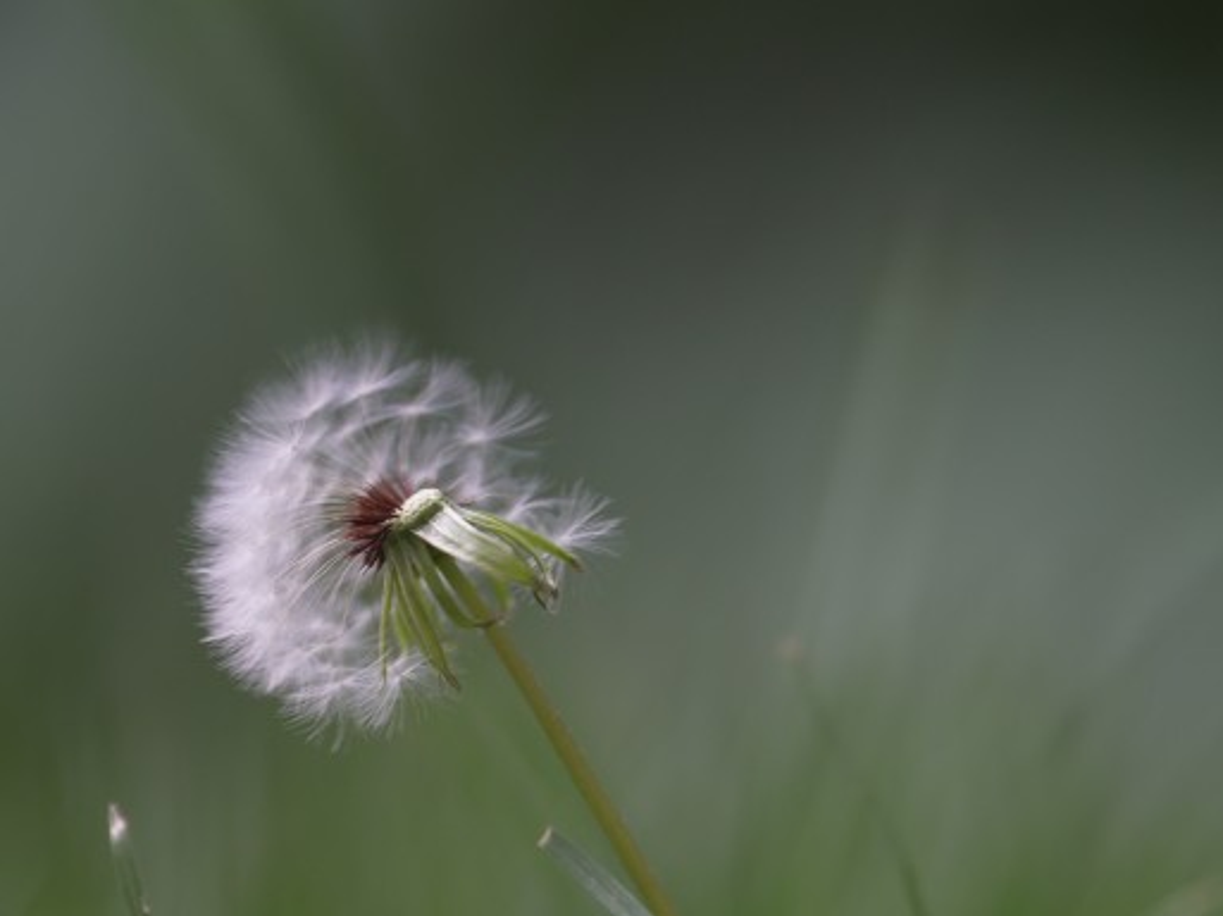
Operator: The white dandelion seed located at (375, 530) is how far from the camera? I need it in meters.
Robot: Roughly 0.366 m.
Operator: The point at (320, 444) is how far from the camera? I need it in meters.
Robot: Roughly 0.393 m.
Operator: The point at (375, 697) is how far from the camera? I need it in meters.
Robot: Roughly 0.367 m.
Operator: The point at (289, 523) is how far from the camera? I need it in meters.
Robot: Roughly 0.379 m.
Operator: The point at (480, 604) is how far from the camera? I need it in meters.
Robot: Roughly 0.356 m.
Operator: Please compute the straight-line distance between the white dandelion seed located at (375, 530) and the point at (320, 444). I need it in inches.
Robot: Roughly 1.1 in.
